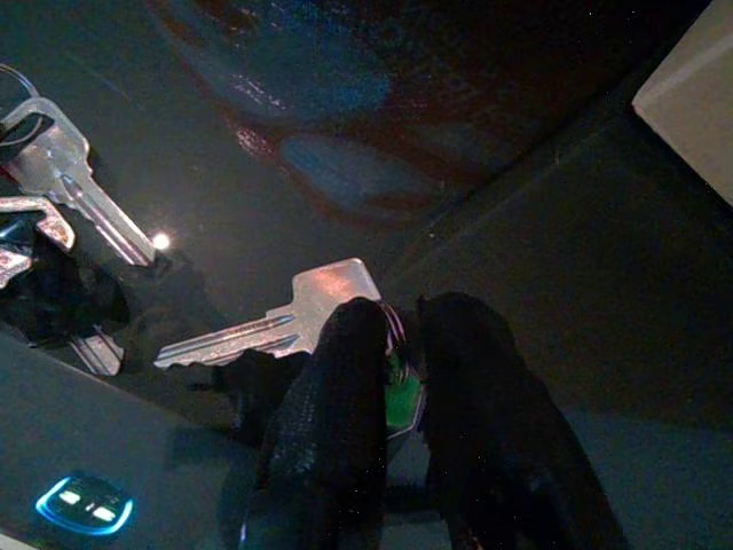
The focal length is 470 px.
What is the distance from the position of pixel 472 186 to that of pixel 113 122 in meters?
0.10

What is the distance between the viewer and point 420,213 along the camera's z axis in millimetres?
134

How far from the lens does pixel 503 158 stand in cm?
14.4

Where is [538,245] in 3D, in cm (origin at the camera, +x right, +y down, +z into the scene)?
(5.1, -0.7, 13.6)

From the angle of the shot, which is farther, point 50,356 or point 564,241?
point 564,241

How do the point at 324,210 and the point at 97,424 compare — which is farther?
the point at 324,210

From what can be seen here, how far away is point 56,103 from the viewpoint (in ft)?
0.39

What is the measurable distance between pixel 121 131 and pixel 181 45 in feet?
0.10

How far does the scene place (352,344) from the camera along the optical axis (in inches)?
3.12

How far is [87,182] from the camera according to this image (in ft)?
0.37

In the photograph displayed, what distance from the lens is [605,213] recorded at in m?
0.14

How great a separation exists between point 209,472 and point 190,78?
0.10 metres

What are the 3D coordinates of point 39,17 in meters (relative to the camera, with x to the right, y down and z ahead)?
(-0.084, -0.065, 0.121)

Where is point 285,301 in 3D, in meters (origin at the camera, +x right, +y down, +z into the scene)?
(-0.020, 0.008, 0.120)

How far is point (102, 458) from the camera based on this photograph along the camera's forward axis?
10.5cm

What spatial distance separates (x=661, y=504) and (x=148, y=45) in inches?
7.31

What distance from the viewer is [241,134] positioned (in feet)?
0.42

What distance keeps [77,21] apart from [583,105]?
5.92 inches

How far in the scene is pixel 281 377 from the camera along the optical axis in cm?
11.4

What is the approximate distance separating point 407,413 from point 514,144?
0.09 meters
